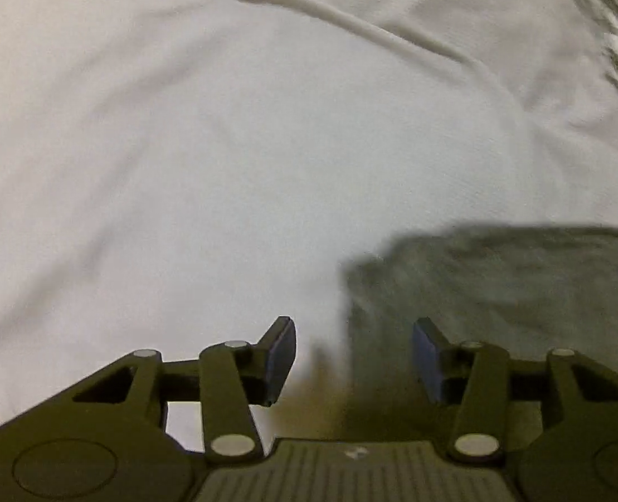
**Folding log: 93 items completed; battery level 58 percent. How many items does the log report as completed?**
93 items

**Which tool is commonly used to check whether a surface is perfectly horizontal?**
A spirit level

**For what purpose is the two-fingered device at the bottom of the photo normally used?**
Gripping and picking up objects

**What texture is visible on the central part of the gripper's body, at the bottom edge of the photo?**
The central part of the gripper's body is marked with a series of parallel ridges.

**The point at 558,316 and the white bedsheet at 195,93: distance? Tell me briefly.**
Just about 23.8 centimeters.

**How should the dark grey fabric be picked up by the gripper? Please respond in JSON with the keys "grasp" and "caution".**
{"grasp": "Pinch a fold or edge of the dark grey fabric between the fingers", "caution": "Lift slowly and avoid catching the pale fabric as well"}

